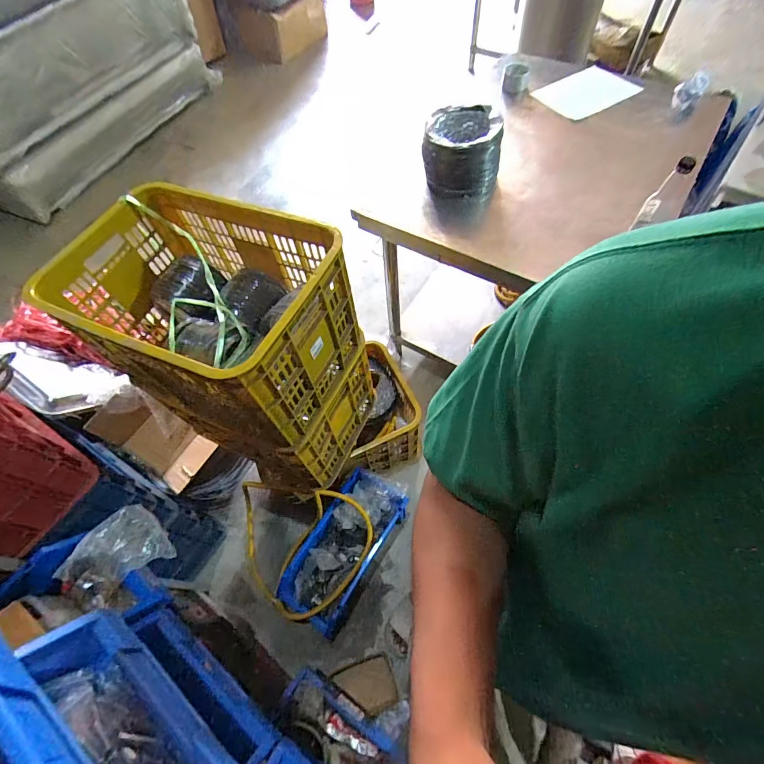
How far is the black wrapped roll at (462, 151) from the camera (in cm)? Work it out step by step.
Endpoints: (462, 105), (462, 198)
Real size ≈ 24.6 cm
Size in the image = 198 − 105 = 93 px
Focal length ≈ 400 px
Depth = focal length × real size ÷ size in the image = 400 × 24.6 ÷ 93 = 105.8 cm
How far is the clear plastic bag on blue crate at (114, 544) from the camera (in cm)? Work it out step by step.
Endpoints: (54, 577), (161, 526)
Real size ≈ 22.3 cm
Size in the image = √((161 − 54)² + (577 − 526)²) = 119 px
Depth = focal length × real size ÷ size in the image = 400 × 22.3 ÷ 119 = 75.0 cm
